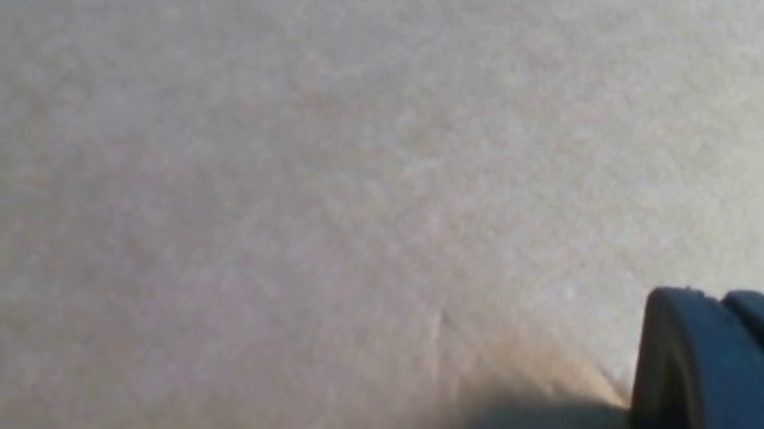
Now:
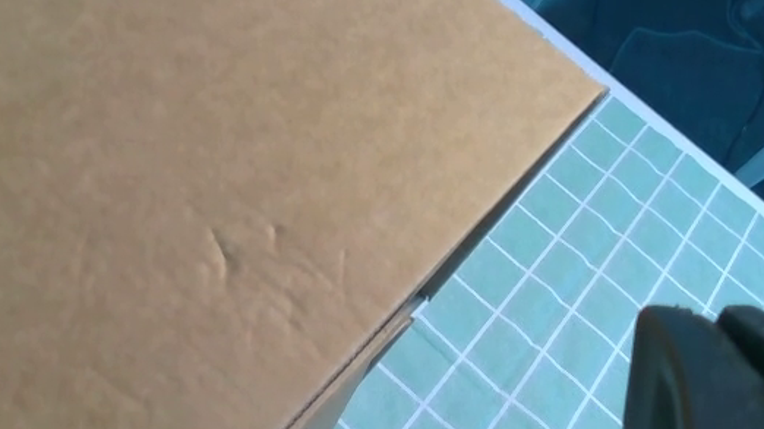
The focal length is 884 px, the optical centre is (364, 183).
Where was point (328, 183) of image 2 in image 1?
out of view
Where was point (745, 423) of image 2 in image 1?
on the gripper
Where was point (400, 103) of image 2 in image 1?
out of view
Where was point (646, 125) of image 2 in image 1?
out of view
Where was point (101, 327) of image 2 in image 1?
hidden
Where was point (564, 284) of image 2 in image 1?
out of view
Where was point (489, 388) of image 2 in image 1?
out of view
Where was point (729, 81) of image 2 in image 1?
out of view
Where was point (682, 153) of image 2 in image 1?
out of view
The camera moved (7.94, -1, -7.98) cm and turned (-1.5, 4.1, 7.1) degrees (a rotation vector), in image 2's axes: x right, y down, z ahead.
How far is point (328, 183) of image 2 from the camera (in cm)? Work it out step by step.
In image 1: out of view, so can't triangulate
Estimated depth ≈ 21.6 cm
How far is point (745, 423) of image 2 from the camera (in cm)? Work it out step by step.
In image 1: it moves with the camera, so can't triangulate
Estimated depth ≈ 7.6 cm
